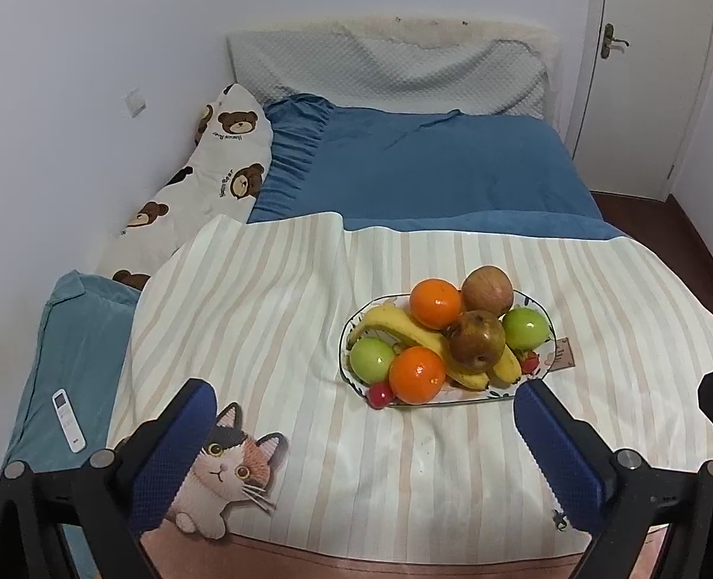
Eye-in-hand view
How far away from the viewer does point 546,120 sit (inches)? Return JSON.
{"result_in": 58.4}
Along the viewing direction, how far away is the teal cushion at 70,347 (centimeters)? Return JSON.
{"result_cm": 68.3}
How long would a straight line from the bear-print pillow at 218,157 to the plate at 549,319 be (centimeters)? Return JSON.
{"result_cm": 118.8}
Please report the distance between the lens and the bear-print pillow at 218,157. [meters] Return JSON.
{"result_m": 1.193}
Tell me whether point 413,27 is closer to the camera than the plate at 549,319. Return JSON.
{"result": false}
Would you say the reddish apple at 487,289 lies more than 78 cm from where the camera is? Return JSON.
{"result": false}
